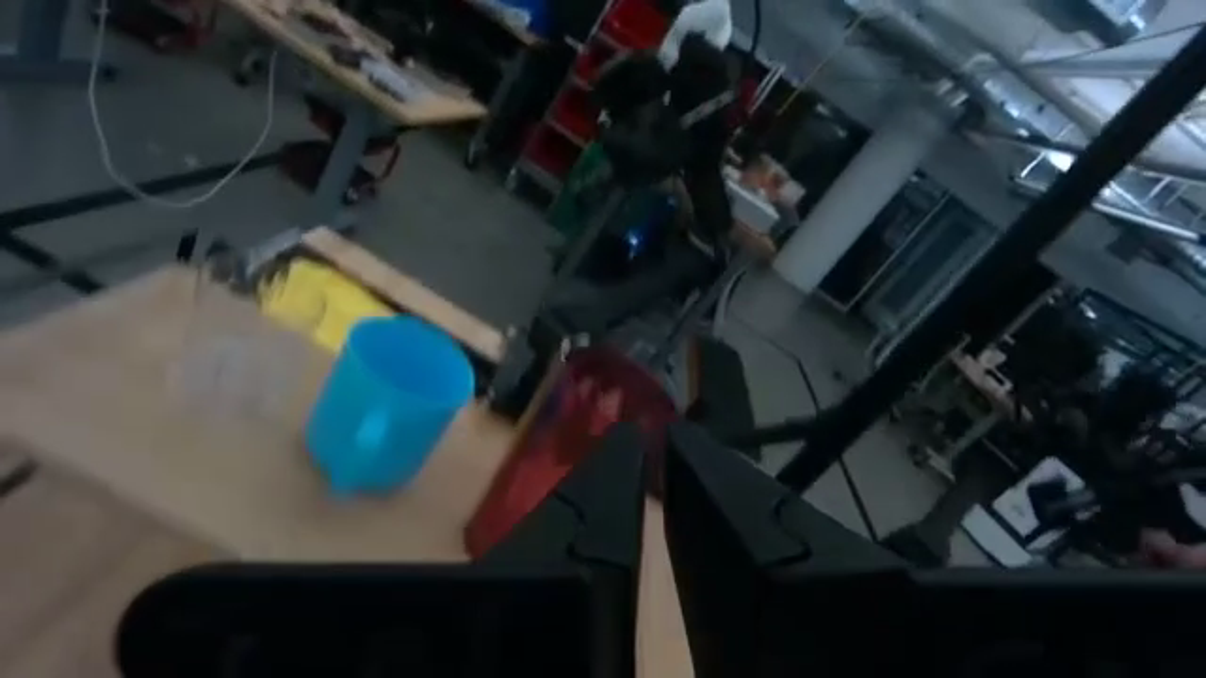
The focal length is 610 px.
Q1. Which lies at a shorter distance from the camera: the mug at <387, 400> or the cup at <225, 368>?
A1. The mug is in front.

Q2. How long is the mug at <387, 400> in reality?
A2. 12 centimeters end to end.

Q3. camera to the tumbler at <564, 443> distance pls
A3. The camera is 37 centimeters from the tumbler at <564, 443>.

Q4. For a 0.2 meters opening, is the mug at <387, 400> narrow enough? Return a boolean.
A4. True

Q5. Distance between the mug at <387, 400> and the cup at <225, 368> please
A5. approx 15 centimeters

